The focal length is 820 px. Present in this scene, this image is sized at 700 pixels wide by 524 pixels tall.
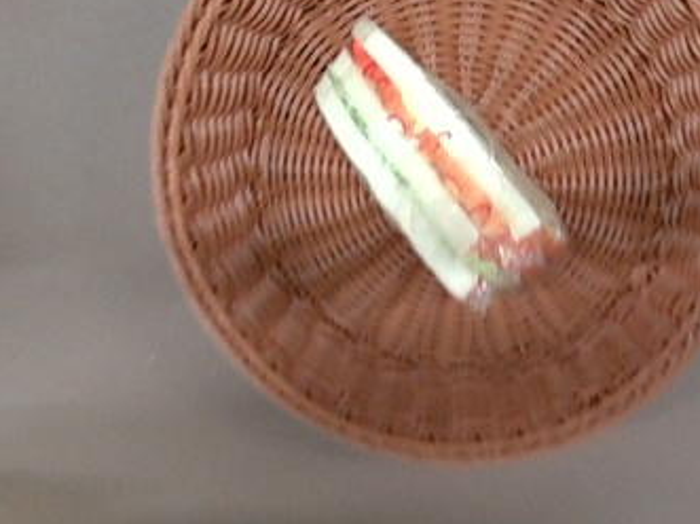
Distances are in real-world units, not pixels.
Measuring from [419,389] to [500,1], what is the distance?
20.7 cm

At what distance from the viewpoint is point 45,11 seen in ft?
1.514

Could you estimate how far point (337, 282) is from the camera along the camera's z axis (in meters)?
0.459

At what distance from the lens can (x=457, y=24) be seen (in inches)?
16.40

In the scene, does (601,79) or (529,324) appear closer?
(601,79)

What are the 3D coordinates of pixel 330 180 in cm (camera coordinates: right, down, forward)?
(-0.8, -4.2, 44.3)

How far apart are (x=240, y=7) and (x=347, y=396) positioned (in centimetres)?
19.9

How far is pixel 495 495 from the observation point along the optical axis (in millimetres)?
492

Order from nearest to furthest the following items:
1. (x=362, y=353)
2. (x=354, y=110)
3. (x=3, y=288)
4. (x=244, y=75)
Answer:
(x=354, y=110) < (x=244, y=75) < (x=362, y=353) < (x=3, y=288)

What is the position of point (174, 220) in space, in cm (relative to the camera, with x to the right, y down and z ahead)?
(-8.3, -1.9, 42.0)

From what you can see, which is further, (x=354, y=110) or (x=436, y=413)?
(x=436, y=413)

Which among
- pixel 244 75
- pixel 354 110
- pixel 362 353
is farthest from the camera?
pixel 362 353

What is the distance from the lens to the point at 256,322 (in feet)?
1.450

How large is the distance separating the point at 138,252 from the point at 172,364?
68mm

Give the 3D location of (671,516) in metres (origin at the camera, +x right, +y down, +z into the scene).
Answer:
(0.200, 0.159, 0.478)

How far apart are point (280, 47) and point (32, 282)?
19.9cm

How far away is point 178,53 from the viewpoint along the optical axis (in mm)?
399

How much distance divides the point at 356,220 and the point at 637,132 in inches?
6.07

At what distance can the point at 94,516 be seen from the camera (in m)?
0.534

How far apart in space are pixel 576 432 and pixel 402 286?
12.3cm

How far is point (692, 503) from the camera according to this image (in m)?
0.474

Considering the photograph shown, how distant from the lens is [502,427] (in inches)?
16.94
